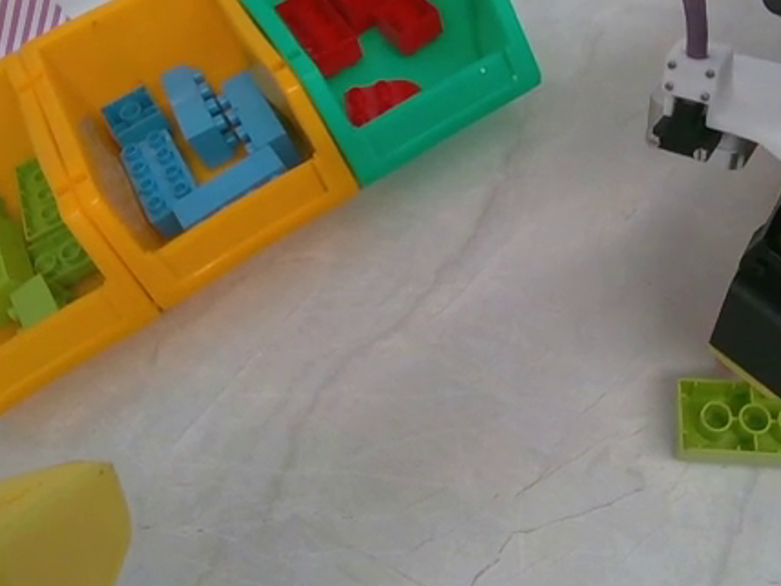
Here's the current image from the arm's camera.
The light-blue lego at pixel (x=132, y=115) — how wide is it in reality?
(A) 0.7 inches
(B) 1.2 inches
B
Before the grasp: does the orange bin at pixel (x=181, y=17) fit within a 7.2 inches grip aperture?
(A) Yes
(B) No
A
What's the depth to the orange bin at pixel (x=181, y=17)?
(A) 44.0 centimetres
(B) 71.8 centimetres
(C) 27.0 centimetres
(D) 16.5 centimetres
A
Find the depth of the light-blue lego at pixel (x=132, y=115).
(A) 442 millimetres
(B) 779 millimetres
A
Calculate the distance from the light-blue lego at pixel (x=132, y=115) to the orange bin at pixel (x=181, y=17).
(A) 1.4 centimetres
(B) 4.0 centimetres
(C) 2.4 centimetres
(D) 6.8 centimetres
D
